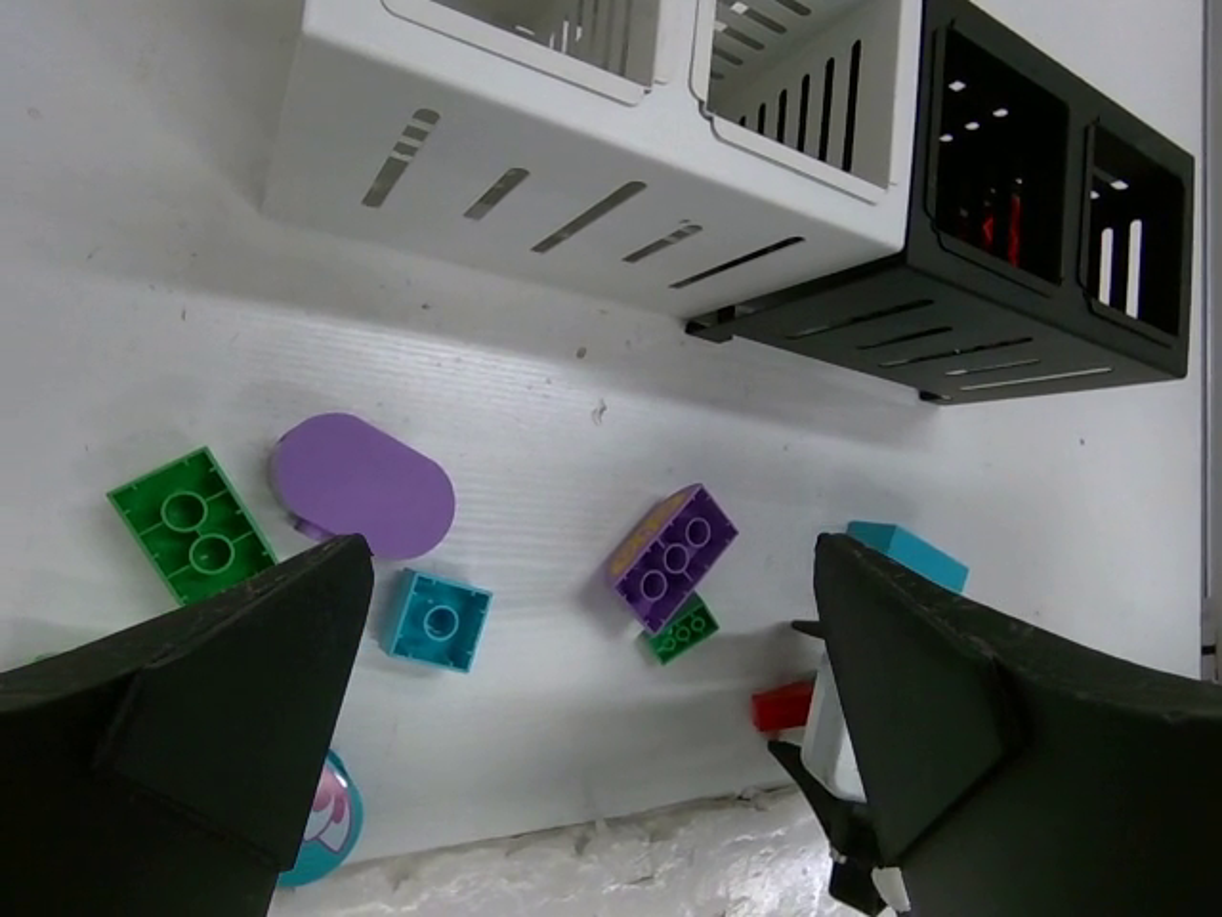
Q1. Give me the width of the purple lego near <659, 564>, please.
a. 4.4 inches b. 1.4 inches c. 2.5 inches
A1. b. 1.4 inches

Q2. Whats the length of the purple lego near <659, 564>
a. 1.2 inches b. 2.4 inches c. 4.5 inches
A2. b. 2.4 inches

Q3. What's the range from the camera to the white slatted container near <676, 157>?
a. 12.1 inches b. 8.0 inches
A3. b. 8.0 inches

